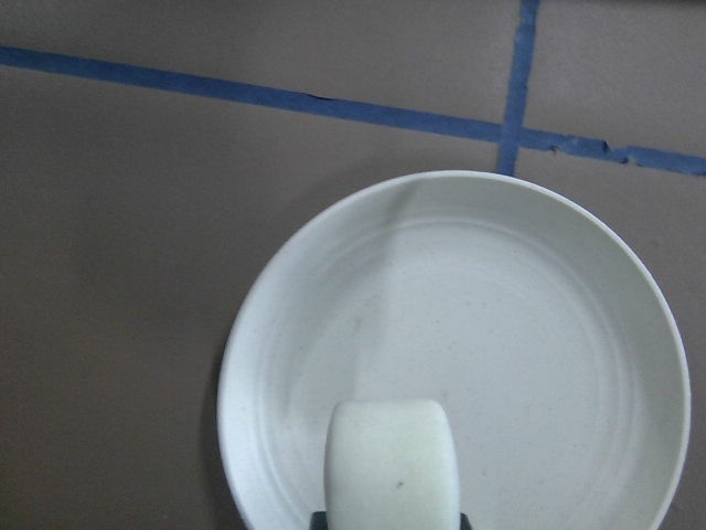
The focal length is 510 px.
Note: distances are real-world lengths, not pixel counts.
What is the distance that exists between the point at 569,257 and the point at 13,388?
0.270 meters

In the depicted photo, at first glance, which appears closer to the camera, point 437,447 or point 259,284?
point 437,447

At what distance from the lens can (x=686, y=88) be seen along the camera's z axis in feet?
0.847

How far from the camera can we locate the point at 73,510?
0.793 feet

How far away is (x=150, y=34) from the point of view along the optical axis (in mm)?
258

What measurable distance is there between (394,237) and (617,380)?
12.3 cm

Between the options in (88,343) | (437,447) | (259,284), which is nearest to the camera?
(437,447)

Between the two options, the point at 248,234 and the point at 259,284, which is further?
the point at 248,234

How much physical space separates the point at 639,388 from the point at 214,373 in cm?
19.8

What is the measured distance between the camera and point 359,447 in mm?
144

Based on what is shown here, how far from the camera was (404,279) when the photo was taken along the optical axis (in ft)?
0.807

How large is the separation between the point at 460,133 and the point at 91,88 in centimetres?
18.6

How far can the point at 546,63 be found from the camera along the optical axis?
10.19 inches

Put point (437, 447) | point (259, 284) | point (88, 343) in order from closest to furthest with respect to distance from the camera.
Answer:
point (437, 447)
point (259, 284)
point (88, 343)

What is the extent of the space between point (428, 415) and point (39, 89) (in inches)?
9.69

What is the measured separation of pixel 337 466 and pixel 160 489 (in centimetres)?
14.1

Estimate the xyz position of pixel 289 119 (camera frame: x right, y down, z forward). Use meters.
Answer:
(-0.032, -0.074, 0.256)

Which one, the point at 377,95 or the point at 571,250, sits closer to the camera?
the point at 571,250

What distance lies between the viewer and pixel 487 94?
10.13 inches

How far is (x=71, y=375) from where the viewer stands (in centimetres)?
24.6

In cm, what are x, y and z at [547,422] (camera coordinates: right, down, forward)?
(9.1, 7.3, 24.1)

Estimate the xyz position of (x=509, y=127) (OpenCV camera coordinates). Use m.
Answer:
(0.078, -0.070, 0.256)

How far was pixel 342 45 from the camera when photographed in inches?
10.18
